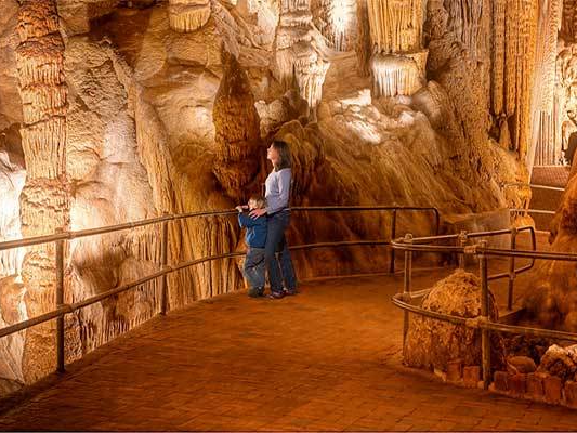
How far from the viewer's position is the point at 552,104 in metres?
24.7

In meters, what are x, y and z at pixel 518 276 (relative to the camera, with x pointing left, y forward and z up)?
(-3.36, 13.34, -0.88)

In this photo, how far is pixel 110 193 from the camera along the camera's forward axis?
55.1ft

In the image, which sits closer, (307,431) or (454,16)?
(307,431)

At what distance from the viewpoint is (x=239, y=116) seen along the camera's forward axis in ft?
48.0

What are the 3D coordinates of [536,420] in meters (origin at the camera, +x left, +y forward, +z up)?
(-1.43, 5.27, -1.18)

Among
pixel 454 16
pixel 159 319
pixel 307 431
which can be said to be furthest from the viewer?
pixel 454 16

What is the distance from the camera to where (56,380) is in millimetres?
6032

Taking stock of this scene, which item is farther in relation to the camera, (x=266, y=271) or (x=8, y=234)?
(x=8, y=234)

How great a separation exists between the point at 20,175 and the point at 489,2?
13545 millimetres

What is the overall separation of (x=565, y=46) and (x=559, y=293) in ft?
51.2

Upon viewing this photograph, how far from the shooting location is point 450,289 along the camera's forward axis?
7287mm

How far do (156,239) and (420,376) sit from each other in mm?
10653

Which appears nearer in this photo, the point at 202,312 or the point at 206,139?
the point at 202,312

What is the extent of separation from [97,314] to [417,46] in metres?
10.9

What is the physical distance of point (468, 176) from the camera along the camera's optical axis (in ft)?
74.6

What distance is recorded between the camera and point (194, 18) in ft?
57.9

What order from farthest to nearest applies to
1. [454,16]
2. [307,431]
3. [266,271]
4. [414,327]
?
[454,16]
[266,271]
[414,327]
[307,431]

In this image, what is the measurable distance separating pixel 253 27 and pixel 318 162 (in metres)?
5.95

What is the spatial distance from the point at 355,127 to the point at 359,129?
110 millimetres

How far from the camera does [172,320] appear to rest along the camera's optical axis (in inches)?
323

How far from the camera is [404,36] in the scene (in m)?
22.0

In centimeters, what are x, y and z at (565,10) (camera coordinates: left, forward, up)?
(-756, 2493, 563)
